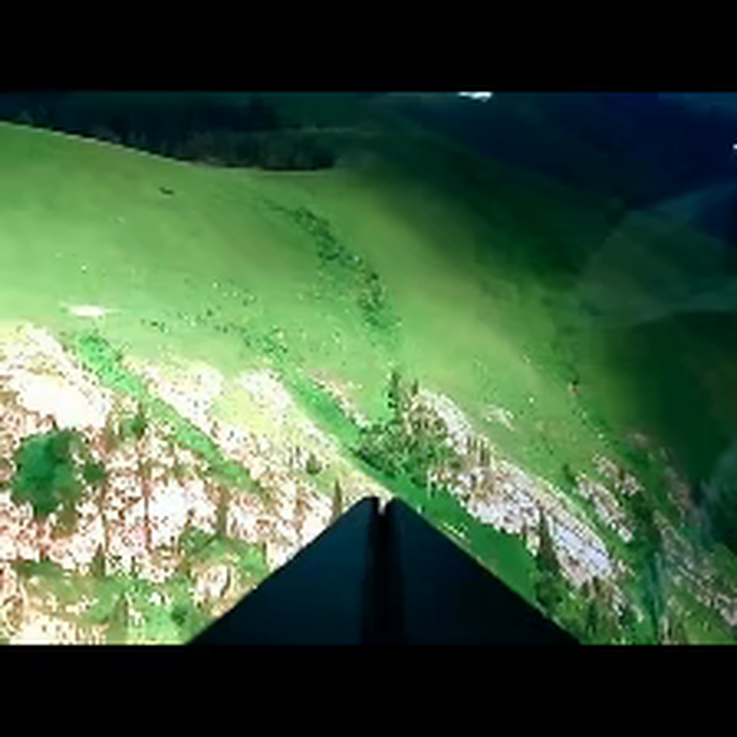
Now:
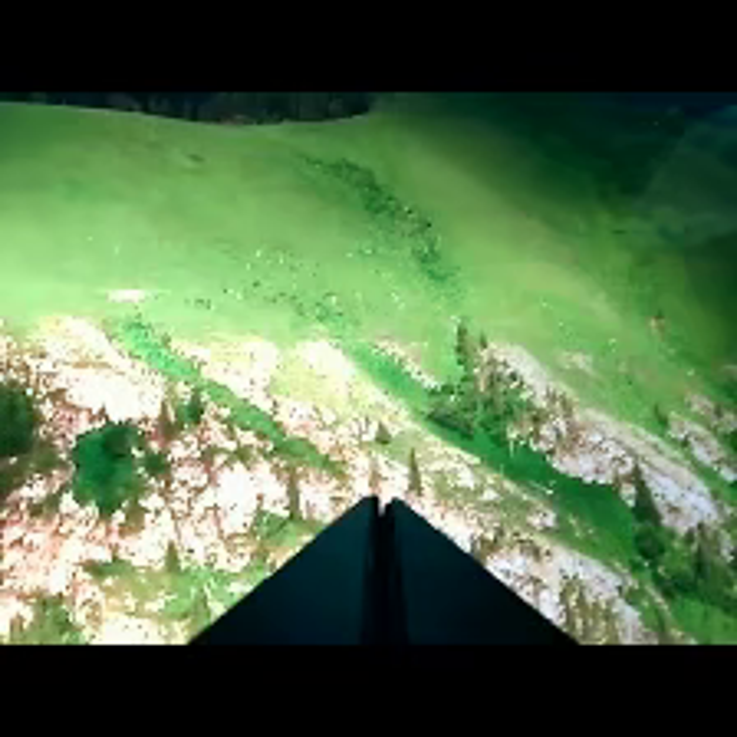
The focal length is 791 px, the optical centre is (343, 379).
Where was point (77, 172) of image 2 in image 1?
[52, 191]
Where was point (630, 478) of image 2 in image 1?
[535, 529]
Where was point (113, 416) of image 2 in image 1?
[60, 422]
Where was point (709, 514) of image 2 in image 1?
[604, 570]
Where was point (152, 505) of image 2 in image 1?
[86, 511]
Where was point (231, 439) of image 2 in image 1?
[170, 455]
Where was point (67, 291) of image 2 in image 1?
[30, 300]
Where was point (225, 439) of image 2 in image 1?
[164, 455]
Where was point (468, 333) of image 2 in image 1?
[401, 380]
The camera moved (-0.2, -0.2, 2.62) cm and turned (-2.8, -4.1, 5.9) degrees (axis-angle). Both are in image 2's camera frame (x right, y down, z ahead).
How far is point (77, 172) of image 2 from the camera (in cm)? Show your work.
Same point in image 1: (52, 191)
Lens distortion: small
Corrected for the turn = (52, 191) rotated by (2.8, 4.1, -5.9) degrees = (92, 183)
Parallax in x = 92 - 77 = 15 px
Pixels from centre = 92 - 343 = -251 px
Depth = (focal length × move right - pixels from centre × move ahead) / parallax = (791 × (-0.2) - (-251) × 2.62) / 15 = (-158.2 - (-657.62)) / 15 = 499.42 / 15 = 33.3 cm
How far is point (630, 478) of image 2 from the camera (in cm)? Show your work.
Same point in image 1: (535, 529)
Lens distortion: small
Corrected for the turn = (535, 529) rotated by (2.8, 4.1, -5.9) degrees = (607, 468)
Parallax in x = 607 - 630 = -23 px
Pixels from centre = 607 - 343 = 264 px
Depth = (focal length × move right - pixels from centre × move ahead) / parallax = (791 × (-0.2) - 264 × 2.62) / (-23) = (-158.2 - 691.68) / (-23) = -849.88 / (-23) = 37.0 cm
